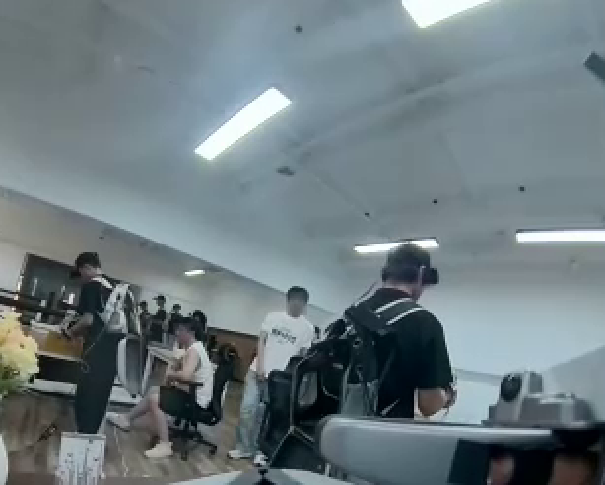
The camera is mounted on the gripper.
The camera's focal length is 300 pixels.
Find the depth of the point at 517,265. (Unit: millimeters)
About 3876 mm.
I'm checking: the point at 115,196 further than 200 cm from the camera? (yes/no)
Yes.
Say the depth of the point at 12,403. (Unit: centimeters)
About 170.5 cm.
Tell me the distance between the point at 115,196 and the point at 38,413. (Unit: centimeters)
About 246.1 cm.
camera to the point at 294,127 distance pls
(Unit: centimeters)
About 324.0 cm.
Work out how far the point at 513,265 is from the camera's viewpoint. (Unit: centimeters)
About 393.2 cm.
